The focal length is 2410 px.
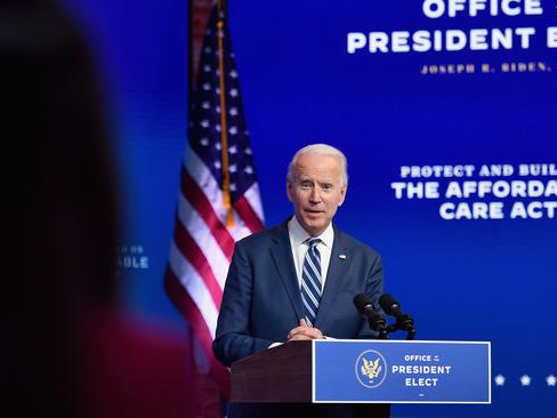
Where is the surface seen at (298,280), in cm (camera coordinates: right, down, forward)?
(7, 25, 839)

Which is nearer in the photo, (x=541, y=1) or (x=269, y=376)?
(x=269, y=376)

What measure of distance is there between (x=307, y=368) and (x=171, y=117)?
746cm

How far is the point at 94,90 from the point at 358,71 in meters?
12.6

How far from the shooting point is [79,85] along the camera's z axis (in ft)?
4.08

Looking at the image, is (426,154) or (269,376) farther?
(426,154)

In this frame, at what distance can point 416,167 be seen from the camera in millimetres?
13648

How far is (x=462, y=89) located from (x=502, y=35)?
1.24ft

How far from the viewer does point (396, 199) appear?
44.9ft

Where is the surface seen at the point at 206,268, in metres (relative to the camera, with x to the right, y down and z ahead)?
(-0.42, 0.35, 14.02)

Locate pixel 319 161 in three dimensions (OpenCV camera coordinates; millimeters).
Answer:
(147, -172, 8758)

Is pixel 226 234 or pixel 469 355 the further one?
pixel 226 234

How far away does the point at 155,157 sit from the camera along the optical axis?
14.4 m

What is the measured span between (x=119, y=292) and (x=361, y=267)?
716cm

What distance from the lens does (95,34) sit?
1.40 metres

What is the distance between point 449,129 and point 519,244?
0.78 metres

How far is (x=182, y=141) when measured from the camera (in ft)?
47.0

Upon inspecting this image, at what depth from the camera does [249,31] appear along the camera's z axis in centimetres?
1427

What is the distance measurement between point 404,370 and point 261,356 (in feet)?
1.51

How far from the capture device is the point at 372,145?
45.3 feet

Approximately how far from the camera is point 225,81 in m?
14.0
